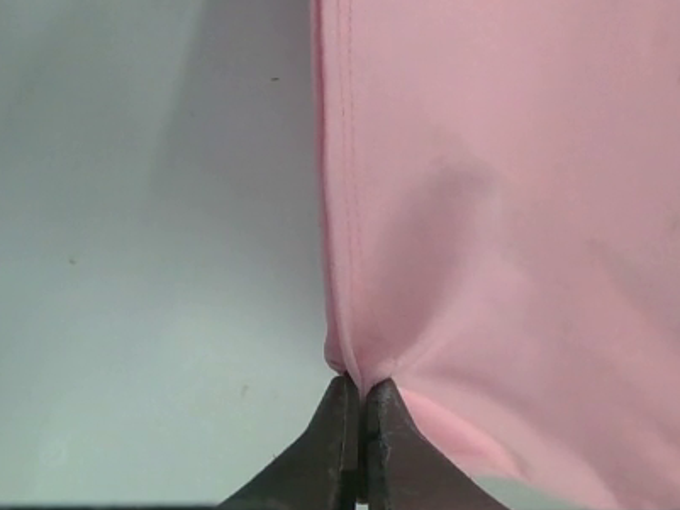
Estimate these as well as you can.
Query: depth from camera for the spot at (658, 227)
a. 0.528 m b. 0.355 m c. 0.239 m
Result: b. 0.355 m
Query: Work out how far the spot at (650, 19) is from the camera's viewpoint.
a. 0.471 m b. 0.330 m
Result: b. 0.330 m
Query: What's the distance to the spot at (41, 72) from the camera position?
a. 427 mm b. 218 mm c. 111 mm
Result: b. 218 mm
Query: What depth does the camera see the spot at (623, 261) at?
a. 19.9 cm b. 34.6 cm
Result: b. 34.6 cm
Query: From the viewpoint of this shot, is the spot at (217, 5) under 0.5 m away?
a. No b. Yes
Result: b. Yes
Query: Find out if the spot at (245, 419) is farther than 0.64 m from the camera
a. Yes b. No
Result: b. No
